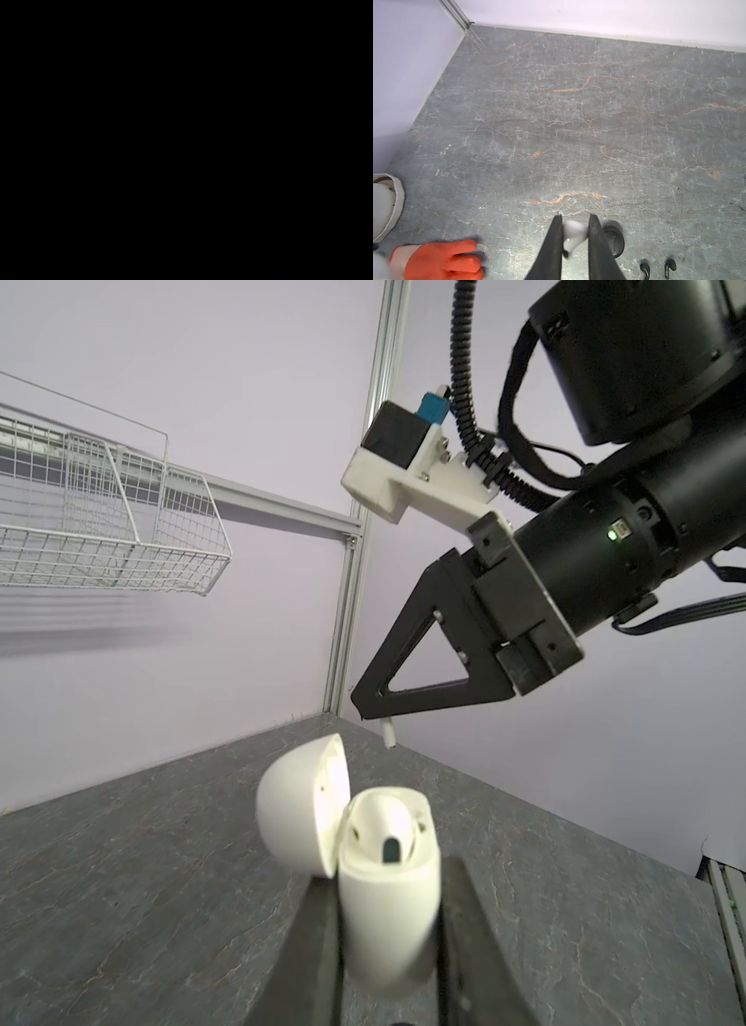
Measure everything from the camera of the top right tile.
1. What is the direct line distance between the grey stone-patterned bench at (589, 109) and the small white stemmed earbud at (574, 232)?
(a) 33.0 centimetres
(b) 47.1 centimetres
a
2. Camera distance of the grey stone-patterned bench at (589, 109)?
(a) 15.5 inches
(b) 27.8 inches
a
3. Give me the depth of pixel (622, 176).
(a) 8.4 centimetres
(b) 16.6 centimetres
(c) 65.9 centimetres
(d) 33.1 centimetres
d
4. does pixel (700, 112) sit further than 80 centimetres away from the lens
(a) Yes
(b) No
b
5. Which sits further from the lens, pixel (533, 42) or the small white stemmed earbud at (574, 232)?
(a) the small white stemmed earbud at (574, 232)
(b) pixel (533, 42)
b
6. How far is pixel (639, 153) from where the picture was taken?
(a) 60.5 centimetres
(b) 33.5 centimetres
b
